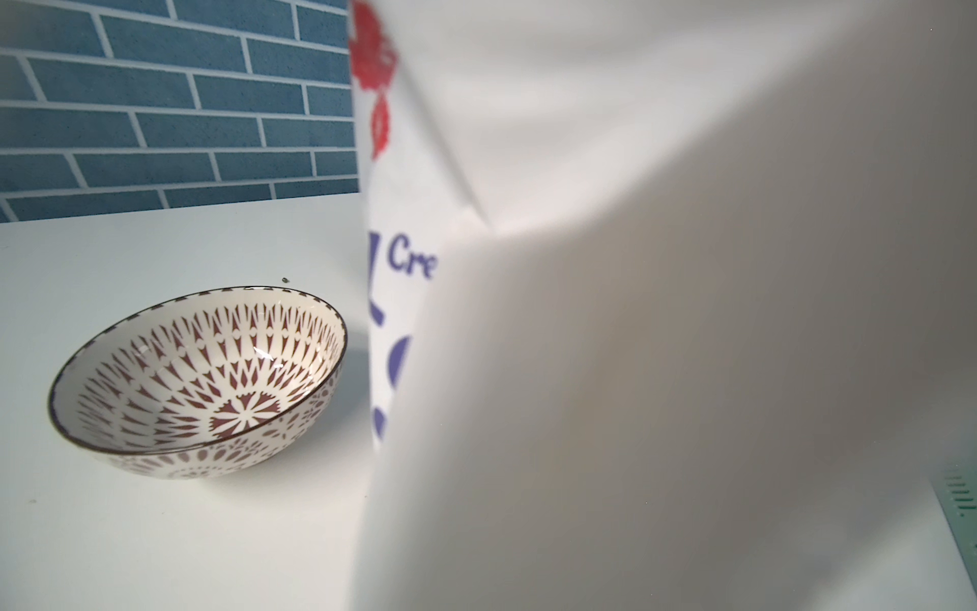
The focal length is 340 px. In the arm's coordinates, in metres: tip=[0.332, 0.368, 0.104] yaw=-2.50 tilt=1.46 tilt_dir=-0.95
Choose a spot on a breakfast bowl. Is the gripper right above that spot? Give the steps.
Breakfast bowl: pixel (191, 391)
Spot straight below the gripper: below the image
Error right in the image ≈ -0.168 m
Error up in the image ≈ 0.092 m
Image right, in the arm's axes = (cos(yaw), sin(yaw)) = (cos(-2.50), sin(-2.50)) = (-0.801, -0.598)
Image up, in the arm's axes = (-sin(yaw), cos(yaw)) = (0.598, -0.801)
Move = error right × image right + error up × image up = -0.168 × (-0.801, -0.598) + 0.092 × (0.598, -0.801) = (0.190, 0.027) m
New position = tip + move = (0.332, 0.368) + (0.190, 0.027) = (0.522, 0.395) m
Length of the move = √(0.190² + 0.027²) = 0.192 m
Lined up (within 0.02 m)? 0.192 ≥ 0.02, so no
